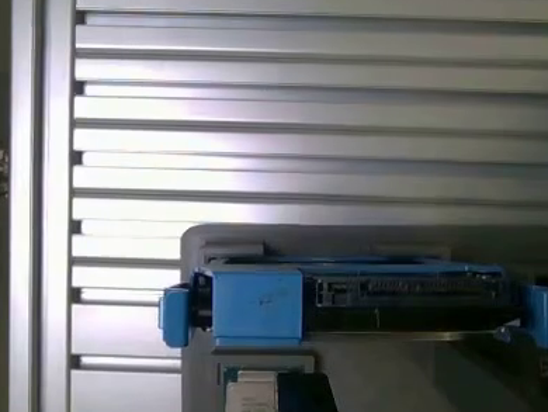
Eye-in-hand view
Operator: Report the depth value at the spot at (409, 377). Use mm. Leave out the unit.
Robot: 313
Operator: If you measured straight from the slatted table at (368, 75) to the spot at (427, 183) with a ruler, what would you get in mm? Leave out the unit.
Robot: 70
Operator: Not the pixel distance, the real one: how far is the cpu at (255, 391) from the spot at (409, 377) in mm? Leave out the unit.
Robot: 89
